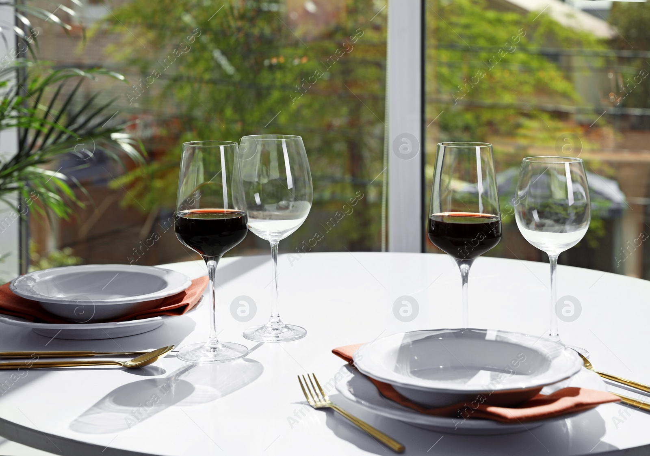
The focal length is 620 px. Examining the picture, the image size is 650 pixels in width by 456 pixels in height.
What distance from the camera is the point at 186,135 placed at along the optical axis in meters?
4.16

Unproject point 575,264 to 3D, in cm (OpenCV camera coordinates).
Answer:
(131, 19, 327)

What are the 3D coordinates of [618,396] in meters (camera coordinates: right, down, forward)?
(0.29, 0.17, 0.62)

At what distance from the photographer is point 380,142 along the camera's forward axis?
404 centimetres

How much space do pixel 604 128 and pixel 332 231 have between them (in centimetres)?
184

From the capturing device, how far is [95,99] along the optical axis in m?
4.00

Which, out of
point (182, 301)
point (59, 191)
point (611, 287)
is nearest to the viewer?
point (182, 301)

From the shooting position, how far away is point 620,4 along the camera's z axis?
2.86m

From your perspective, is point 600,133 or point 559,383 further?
point 600,133

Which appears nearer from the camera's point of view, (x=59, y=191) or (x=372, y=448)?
(x=372, y=448)

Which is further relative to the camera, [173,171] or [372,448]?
[173,171]

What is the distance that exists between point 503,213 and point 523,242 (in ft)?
0.64

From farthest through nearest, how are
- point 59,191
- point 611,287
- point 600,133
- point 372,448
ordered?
1. point 59,191
2. point 600,133
3. point 611,287
4. point 372,448

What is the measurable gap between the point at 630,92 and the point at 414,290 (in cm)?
235

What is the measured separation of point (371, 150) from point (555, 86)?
1.23 metres

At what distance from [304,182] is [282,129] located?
3.27 m

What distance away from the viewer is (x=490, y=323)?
3.02 ft

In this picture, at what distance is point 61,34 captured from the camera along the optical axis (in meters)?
3.84

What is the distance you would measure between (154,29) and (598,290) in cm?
363

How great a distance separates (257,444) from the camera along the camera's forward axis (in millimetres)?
571

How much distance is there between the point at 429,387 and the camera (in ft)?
1.82

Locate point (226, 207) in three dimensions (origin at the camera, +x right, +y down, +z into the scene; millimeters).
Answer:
(-125, -26, 793)

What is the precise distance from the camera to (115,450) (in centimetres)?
56
